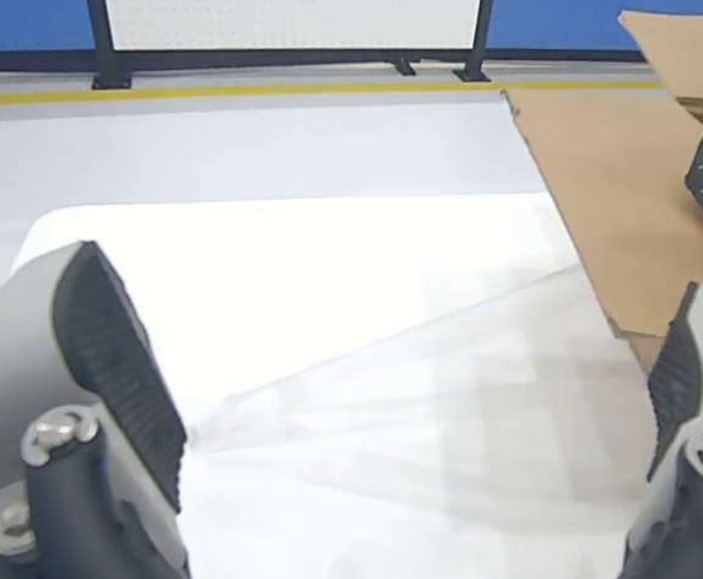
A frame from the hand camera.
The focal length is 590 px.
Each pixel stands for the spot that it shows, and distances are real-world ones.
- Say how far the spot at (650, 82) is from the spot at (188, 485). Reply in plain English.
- 114.6in
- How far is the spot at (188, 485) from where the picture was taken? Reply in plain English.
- Roughly 12.5in from the viewpoint.
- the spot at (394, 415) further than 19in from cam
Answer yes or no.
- no
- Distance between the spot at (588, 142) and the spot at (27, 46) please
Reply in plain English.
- About 92.1in, straight-line.
